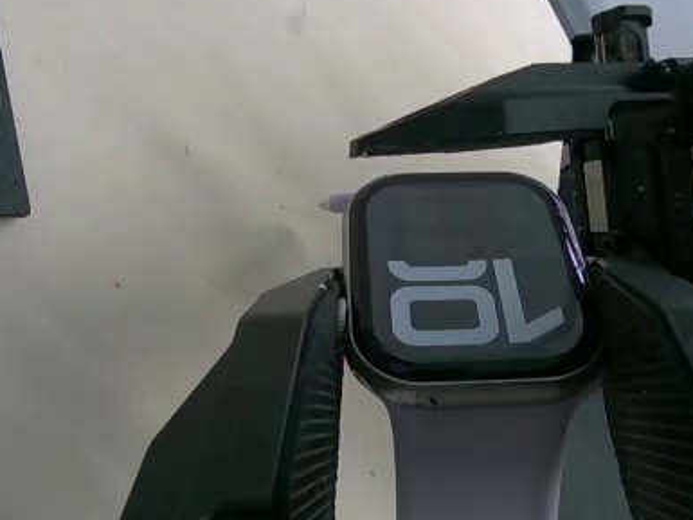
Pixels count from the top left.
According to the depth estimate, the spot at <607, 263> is 9.7 centimeters from the camera.
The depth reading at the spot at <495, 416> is 8.9 centimeters.
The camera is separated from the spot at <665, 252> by 14.3 centimeters.
